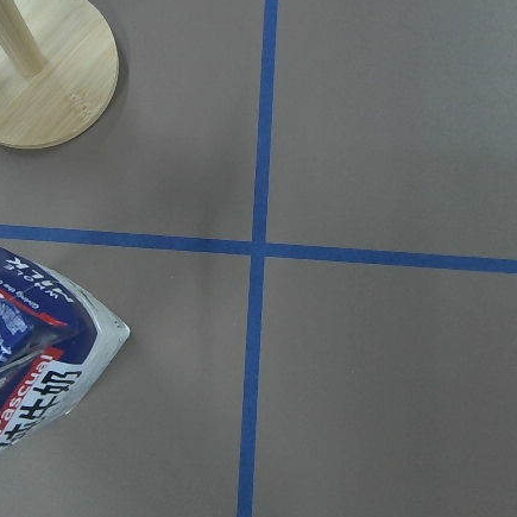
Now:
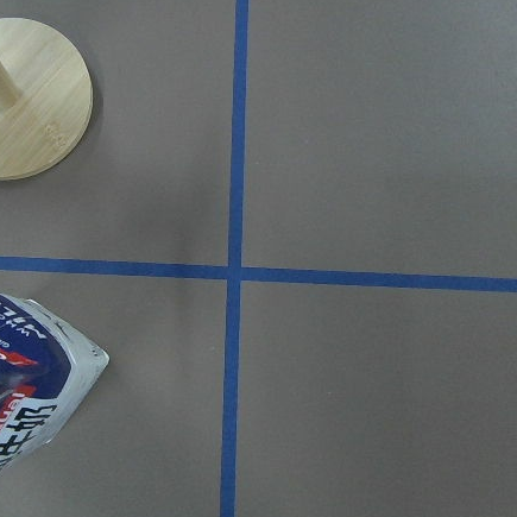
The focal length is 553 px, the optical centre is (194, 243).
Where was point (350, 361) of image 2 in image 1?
[374, 341]
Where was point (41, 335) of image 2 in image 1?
[68, 299]
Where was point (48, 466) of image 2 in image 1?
[66, 437]
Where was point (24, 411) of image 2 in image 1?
[51, 375]
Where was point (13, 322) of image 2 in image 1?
[41, 285]
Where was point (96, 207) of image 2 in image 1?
[120, 178]
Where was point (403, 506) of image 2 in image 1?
[424, 489]
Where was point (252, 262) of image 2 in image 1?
[277, 238]
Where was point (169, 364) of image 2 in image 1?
[190, 338]
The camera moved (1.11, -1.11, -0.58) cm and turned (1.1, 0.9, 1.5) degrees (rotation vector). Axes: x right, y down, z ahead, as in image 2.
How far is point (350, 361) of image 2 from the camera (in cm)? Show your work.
In image 1: (374, 341)
Lens distortion: small
Corrected for the turn = (374, 341) rotated by (-1.1, -0.9, -1.5) degrees = (368, 347)
Parallax in x = 368 - 350 = 18 px
Pixels from centre = 368 - 194 = 174 px
Depth = (focal length * move right - pixels from centre * move ahead) / parallax = (553 * 1.11 - 174 * (-0.58)) / 18 = (613.83 - (-100.92)) / 18 = 714.75 / 18 = 39.7 cm
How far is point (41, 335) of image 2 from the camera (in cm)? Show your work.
In image 1: (68, 299)
Lens distortion: small
Corrected for the turn = (68, 299) rotated by (-1.1, -0.9, -1.5) degrees = (60, 313)
Parallax in y = 313 - 335 = -22 px
Pixels from centre = 313 - 243 = 70 px
Depth = (focal length * move down - pixels from centre * move ahead) / parallax = (553 * (-1.11) - 70 * (-0.58)) / (-22) = (-613.83 - (-40.6)) / (-22) = -573.23 / (-22) = 26.1 cm
